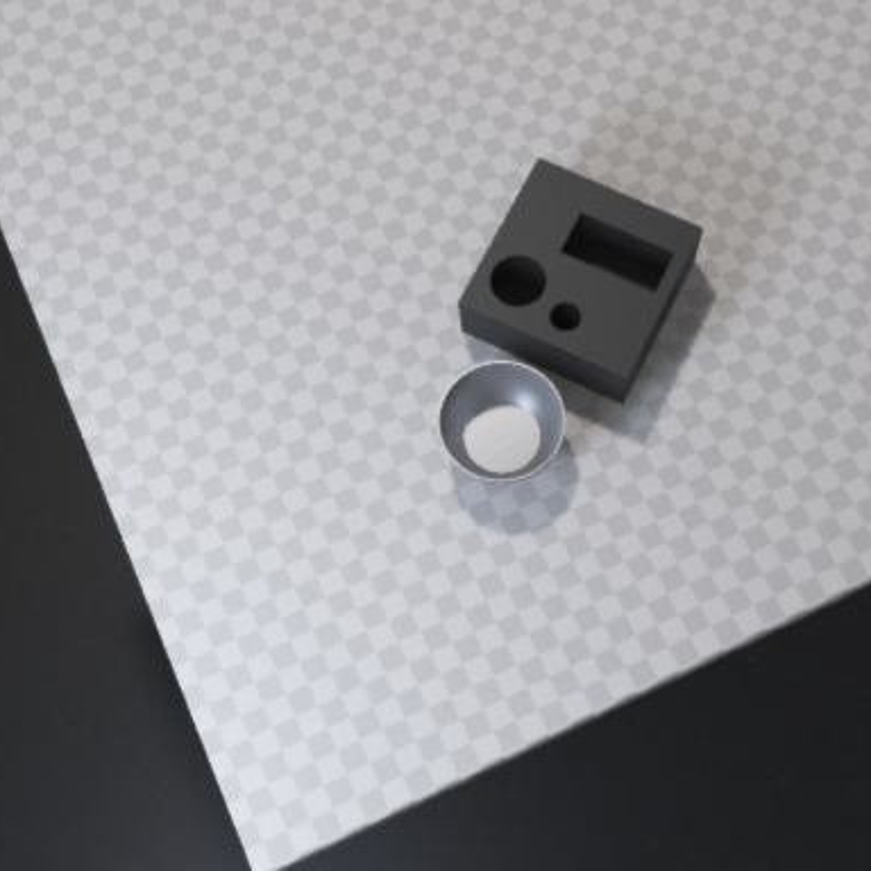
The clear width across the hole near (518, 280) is 0.044 m.
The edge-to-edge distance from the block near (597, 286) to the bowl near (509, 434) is 0.020 m.
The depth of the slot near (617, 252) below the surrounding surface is 0.044 m.
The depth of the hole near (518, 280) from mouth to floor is 0.046 m.
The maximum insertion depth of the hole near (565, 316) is 0.047 m.
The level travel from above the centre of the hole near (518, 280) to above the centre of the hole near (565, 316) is 0.047 m.
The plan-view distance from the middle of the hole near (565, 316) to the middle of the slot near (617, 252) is 0.068 m.
